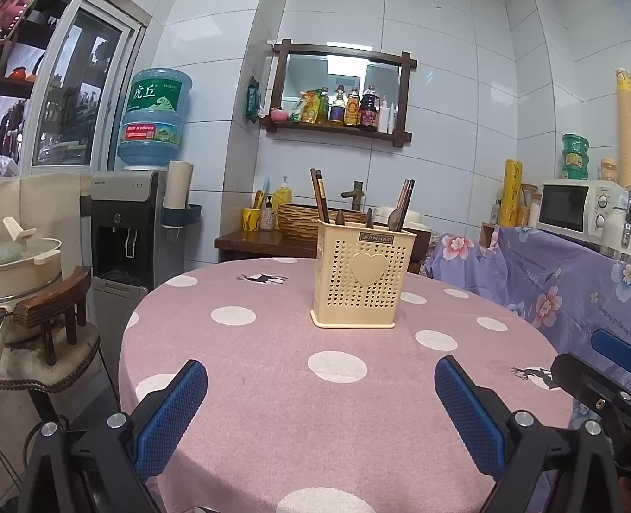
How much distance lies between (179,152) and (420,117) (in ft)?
3.933

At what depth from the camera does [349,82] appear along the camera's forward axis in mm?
1324

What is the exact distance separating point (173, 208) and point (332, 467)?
92.8cm

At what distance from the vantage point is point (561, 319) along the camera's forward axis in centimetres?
64.4

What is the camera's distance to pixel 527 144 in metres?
1.182

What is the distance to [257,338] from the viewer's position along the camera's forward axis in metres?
0.360

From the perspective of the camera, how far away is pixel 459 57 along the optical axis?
3.959ft

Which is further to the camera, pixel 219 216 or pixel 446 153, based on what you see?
pixel 446 153

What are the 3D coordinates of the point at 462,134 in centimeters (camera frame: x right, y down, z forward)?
(80.0, -69.0, 131.9)

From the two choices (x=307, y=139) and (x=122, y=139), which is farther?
(x=307, y=139)

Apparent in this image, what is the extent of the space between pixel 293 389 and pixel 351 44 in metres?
1.678

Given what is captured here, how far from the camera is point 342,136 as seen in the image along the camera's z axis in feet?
4.533

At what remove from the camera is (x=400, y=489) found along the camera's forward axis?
0.149 metres

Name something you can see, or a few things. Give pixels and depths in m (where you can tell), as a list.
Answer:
- water dispenser (134, 227)
- spoon (396, 218): 0.458 m
- purple floral cloth (574, 287)
- pot (10, 264)
- microwave (579, 206)
- cream perforated utensil holder (361, 277): 0.407 m

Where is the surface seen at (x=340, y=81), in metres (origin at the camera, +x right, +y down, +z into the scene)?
(0.128, -0.950, 1.327)

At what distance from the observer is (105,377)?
37.53 inches

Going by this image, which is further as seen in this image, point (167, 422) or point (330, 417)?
point (330, 417)

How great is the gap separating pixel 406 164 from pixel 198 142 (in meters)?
1.013
